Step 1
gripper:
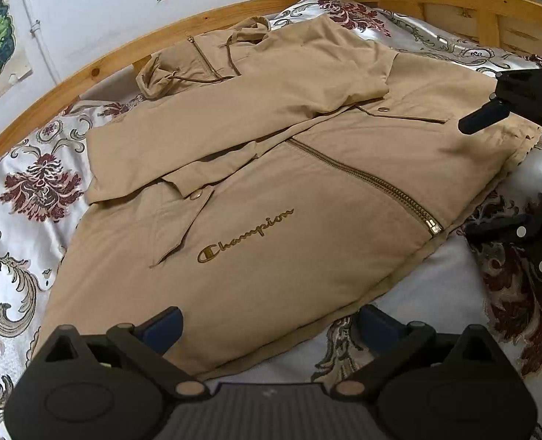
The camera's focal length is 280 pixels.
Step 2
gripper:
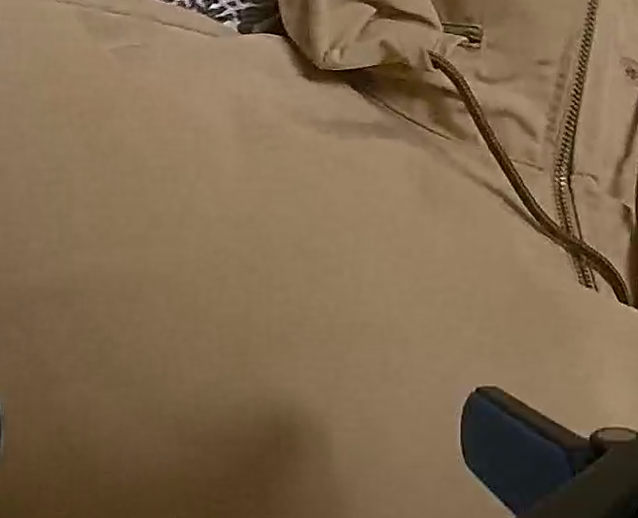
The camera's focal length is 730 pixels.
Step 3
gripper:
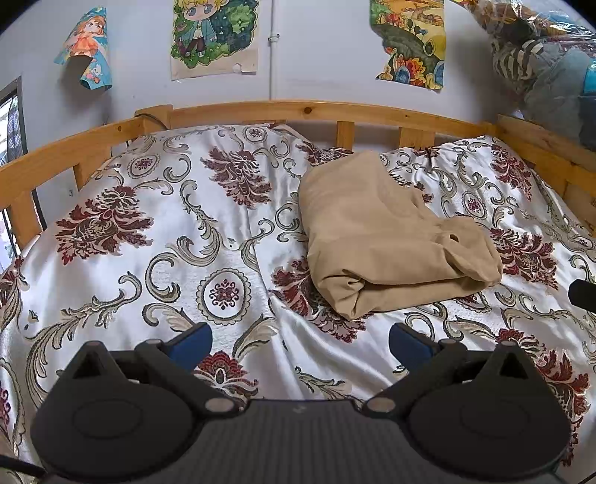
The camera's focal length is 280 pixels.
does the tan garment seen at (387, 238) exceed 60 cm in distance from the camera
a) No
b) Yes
a
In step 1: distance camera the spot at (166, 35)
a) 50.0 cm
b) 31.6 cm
a
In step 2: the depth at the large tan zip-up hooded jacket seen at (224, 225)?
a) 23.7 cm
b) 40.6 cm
a
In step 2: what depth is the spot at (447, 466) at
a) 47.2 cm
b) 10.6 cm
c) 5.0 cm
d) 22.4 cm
d
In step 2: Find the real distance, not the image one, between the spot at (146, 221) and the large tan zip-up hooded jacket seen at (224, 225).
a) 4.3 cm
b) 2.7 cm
b
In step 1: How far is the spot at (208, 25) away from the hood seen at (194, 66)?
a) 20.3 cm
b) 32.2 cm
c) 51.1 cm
a
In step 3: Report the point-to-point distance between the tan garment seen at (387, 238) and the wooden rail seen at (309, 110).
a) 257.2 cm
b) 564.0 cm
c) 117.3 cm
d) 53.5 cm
d
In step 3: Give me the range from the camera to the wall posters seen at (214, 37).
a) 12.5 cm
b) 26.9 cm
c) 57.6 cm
c
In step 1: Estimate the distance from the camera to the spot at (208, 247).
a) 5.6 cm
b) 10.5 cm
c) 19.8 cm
c
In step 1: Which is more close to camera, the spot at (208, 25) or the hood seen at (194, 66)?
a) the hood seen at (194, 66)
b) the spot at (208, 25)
a
